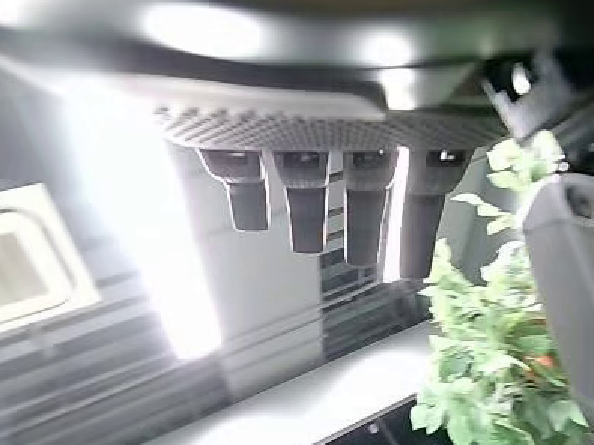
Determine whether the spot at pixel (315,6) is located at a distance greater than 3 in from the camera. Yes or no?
no
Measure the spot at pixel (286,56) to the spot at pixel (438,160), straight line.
Just about 65 mm.
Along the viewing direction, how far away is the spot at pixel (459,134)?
Depth: 79 mm.
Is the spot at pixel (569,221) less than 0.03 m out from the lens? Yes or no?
no
